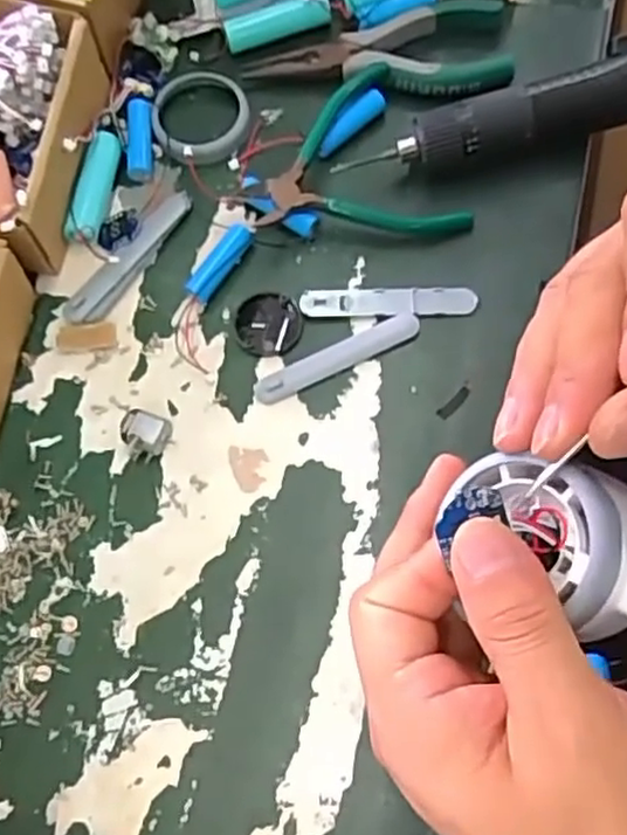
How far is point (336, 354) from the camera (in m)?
0.426
